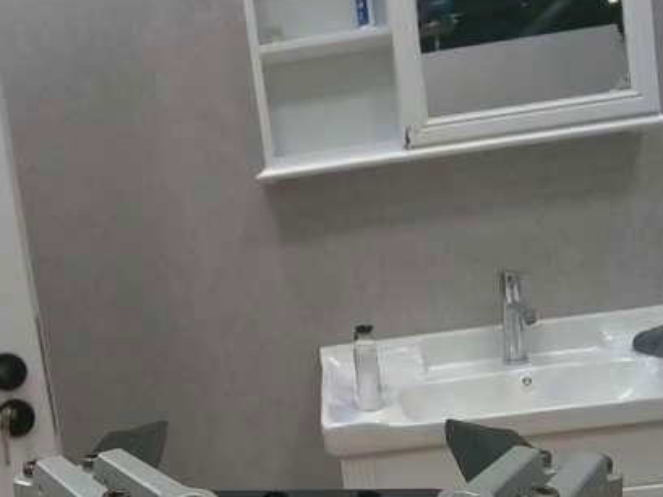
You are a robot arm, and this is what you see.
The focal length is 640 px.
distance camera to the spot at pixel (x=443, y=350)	4.3 feet
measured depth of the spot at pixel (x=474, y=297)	4.4 feet
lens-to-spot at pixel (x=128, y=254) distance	4.3 feet
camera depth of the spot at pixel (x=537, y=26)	4.0 feet
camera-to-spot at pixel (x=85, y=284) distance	4.3 feet
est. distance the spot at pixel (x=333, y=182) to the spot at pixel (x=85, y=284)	1.9 feet
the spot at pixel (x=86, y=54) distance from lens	4.2 feet
